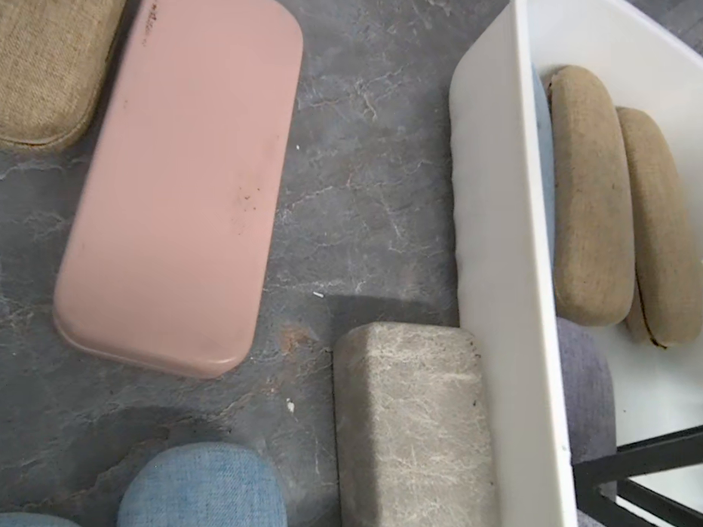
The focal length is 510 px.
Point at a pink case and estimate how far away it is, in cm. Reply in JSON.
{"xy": [163, 271], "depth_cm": 17.8}
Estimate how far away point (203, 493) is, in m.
0.168
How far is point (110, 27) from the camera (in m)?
0.188
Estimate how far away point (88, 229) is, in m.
0.170
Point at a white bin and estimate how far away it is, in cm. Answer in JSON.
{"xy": [565, 22], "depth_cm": 30.1}
